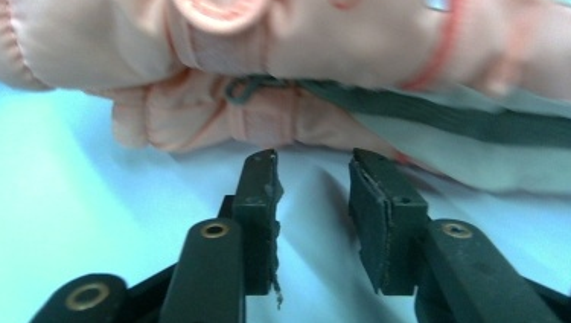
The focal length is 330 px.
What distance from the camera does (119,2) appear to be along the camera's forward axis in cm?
8.0

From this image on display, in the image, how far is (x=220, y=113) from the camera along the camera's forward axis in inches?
4.68

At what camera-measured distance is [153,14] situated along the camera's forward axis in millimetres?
84

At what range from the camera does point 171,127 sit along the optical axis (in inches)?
4.61

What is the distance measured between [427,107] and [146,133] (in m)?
0.10

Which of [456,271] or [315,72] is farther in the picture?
[315,72]

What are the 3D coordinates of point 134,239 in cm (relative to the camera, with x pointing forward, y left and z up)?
(12.1, 5.5, -2.9)

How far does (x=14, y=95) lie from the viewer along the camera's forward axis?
16.4 centimetres

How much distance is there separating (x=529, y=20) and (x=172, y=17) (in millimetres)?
87

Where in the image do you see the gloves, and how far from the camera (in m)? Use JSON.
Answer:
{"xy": [268, 44], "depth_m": 0.083}

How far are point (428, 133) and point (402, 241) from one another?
0.05 m

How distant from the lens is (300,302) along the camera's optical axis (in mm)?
106

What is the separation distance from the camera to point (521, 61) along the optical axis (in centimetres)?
8.0

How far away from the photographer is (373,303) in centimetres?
10.4

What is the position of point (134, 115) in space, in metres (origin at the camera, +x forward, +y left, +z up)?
(0.115, 0.053, 0.016)

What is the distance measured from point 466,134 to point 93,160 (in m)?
0.14

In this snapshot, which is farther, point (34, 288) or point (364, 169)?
point (34, 288)

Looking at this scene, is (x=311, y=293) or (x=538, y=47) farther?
(x=311, y=293)
